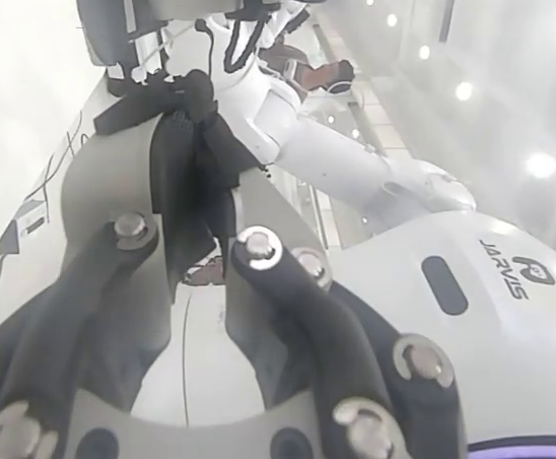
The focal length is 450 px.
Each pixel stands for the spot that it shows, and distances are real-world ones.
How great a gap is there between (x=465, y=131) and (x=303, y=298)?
6.24 meters

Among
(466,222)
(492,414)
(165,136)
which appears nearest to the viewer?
(165,136)

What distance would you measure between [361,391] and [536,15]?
5.74 m

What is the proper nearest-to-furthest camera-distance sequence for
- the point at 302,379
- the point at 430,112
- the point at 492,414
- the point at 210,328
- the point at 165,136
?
the point at 302,379, the point at 165,136, the point at 492,414, the point at 210,328, the point at 430,112

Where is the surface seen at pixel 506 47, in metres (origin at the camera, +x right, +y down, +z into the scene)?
(2.442, -2.038, 5.067)

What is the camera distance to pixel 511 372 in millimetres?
434

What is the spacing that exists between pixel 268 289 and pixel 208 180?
42 mm

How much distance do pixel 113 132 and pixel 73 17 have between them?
0.69m

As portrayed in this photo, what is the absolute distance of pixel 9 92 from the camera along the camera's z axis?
48.2cm

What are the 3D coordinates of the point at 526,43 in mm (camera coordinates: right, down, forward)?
(2525, -1987, 4852)

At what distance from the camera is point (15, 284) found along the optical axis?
1.62 metres

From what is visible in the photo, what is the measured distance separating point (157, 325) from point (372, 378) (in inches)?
1.71

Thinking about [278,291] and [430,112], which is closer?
[278,291]

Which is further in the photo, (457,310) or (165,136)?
(457,310)

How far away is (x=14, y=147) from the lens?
1.647 feet

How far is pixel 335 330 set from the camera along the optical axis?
0.08 meters

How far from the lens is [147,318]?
9.2 centimetres

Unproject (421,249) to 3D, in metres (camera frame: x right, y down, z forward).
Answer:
(0.146, 0.012, 0.528)

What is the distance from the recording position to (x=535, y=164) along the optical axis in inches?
197.34

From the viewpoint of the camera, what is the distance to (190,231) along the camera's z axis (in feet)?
0.39

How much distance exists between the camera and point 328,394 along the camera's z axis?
73mm

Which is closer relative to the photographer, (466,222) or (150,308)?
(150,308)

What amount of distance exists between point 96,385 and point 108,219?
0.04 metres
